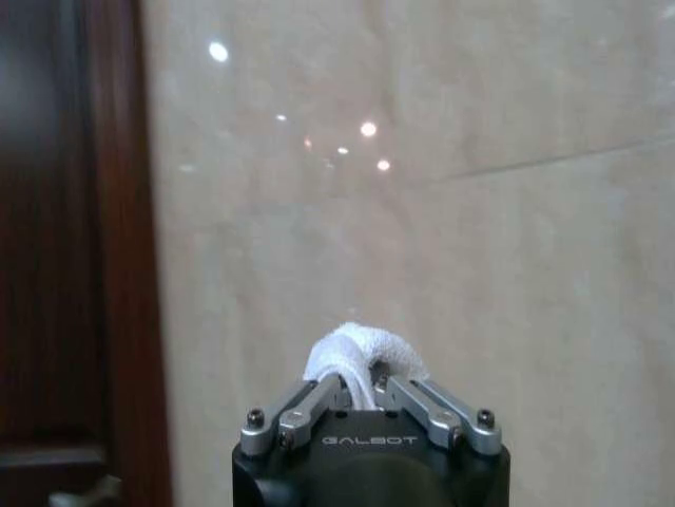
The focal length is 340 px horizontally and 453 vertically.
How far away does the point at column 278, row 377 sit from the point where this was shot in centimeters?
It's about 32.2 cm away.
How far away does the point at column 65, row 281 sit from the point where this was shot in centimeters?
It's about 49.0 cm away.
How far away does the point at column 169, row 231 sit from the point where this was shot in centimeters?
It's about 35.0 cm away.
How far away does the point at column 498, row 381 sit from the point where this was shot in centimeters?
It's about 28.1 cm away.
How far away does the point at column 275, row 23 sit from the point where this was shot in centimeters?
It's about 33.0 cm away.
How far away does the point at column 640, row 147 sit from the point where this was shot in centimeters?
It's about 26.2 cm away.
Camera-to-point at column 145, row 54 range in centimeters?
Somewhere near 34.7 cm.
